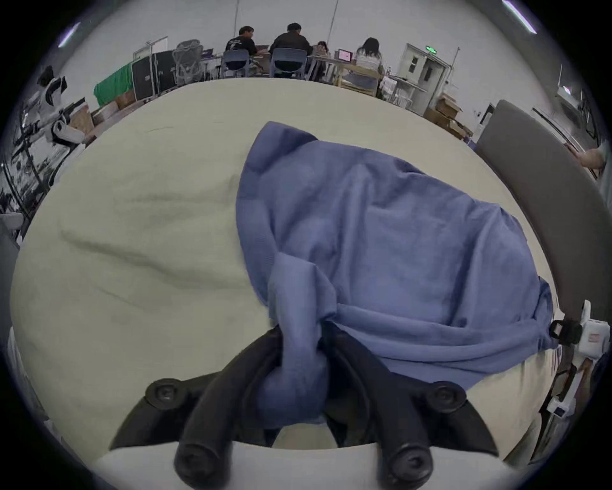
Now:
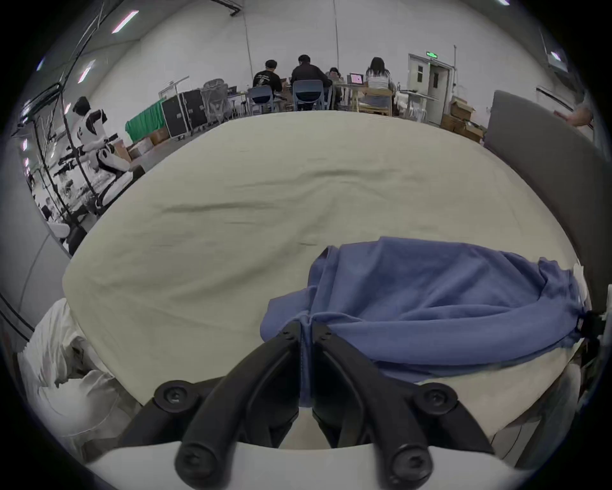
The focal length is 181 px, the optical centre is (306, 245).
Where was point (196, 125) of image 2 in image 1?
[164, 88]
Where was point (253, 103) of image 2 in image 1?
[226, 68]
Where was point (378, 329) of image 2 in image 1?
moved
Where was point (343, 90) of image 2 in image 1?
[327, 65]
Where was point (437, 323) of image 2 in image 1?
on the gripper
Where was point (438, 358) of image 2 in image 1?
on the gripper
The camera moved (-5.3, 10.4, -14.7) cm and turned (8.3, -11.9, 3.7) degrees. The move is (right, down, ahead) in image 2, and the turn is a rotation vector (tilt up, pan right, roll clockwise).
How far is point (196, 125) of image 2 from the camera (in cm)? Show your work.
Match in image 1: (164, 88)
Lens distortion: too large to triangulate
Depth by eye ≈ 362.1 cm
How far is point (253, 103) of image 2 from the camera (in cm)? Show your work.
Match in image 1: (226, 68)
Lens distortion: too large to triangulate
Depth by eye ≈ 251.6 cm
